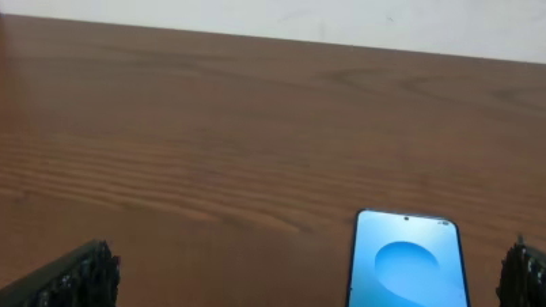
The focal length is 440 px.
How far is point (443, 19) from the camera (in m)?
0.581
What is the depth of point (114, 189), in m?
0.349
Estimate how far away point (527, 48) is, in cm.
58.8
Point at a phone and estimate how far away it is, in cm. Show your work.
Pixel: (408, 298)
Edge pixels: (349, 281), (466, 281)
Apparent size = 466 - 349 = 117 px
True size: about 7.5 cm
Depth = focal length * true size / apparent size = 440 * 7.5 / 117 = 28.2 cm
